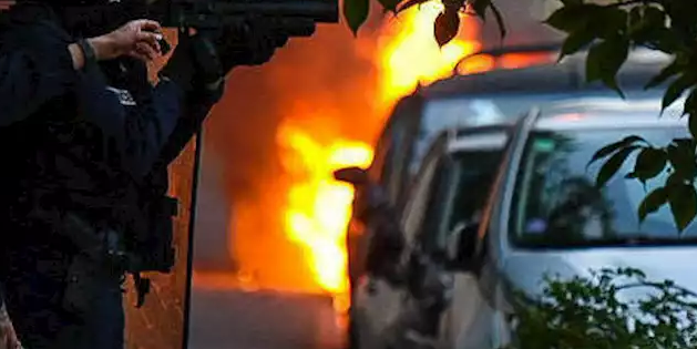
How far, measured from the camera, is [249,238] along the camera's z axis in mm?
49123

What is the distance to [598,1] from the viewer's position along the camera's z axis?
37.6 ft

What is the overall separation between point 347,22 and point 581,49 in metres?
0.61

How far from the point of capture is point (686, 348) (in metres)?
12.3

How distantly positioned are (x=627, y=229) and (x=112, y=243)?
5.05 m

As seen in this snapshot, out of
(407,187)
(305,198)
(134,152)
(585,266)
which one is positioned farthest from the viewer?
(305,198)

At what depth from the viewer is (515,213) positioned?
17446mm

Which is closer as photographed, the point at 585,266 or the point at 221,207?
the point at 585,266

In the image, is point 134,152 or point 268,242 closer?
point 134,152

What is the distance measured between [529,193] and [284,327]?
1871 cm

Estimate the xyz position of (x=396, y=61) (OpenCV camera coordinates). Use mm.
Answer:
(442, -1049, 48377)

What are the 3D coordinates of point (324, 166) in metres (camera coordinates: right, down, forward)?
(-0.22, -0.07, 47.63)

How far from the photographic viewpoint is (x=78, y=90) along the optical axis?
11704mm

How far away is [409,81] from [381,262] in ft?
86.4

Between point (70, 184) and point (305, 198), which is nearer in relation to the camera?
point (70, 184)

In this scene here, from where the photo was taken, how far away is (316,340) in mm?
34320

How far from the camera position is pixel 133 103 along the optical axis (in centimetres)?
1216

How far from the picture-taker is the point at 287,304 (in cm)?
4063

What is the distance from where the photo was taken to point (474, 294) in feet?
55.3

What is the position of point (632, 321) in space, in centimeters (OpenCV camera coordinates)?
(77, 40, 1410)

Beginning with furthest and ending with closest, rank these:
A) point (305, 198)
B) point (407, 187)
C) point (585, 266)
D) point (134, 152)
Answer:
point (305, 198), point (407, 187), point (585, 266), point (134, 152)

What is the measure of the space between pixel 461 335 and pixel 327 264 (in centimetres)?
2874

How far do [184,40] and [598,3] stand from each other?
1646mm
